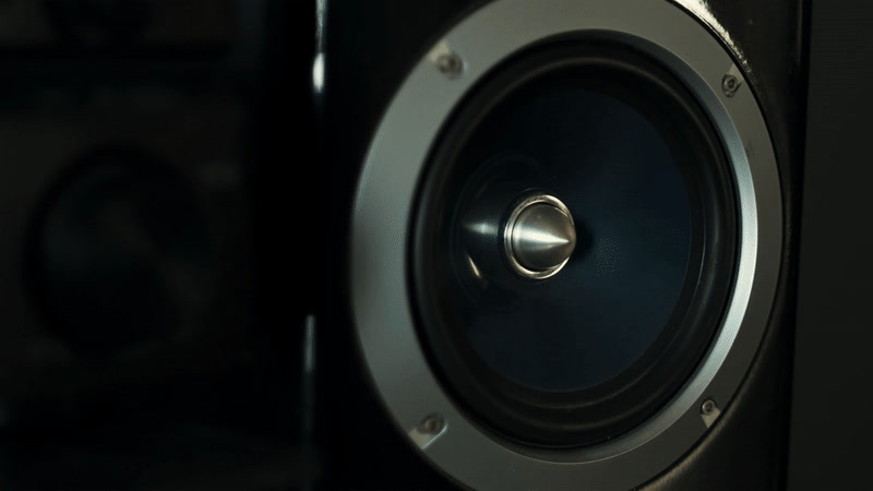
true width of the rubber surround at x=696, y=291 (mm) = 137
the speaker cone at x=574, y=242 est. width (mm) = 139
